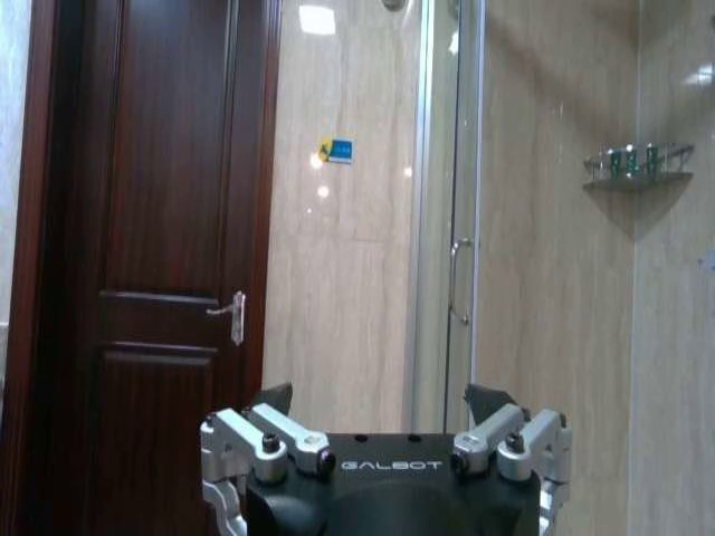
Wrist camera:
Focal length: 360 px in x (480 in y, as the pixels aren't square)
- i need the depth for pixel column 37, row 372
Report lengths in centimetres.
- 125.5 centimetres
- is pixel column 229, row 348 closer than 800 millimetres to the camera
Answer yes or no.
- no
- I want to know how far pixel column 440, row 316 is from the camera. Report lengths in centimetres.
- 132.5 centimetres
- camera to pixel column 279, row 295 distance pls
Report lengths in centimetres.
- 130.5 centimetres
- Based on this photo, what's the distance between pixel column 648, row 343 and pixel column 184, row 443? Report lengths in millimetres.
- 1699 millimetres
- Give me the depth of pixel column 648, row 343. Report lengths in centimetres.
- 126.4 centimetres
